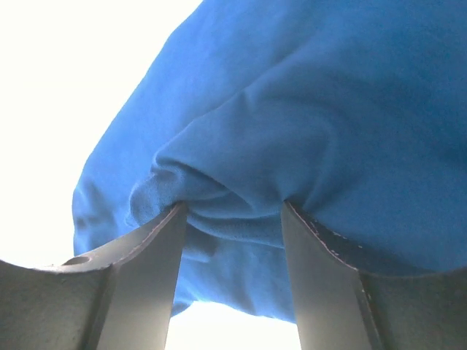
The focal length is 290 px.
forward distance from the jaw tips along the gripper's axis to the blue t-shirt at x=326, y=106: 22 mm
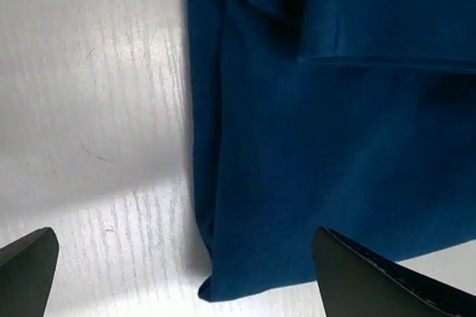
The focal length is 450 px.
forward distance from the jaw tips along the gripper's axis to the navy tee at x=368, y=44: 54 mm
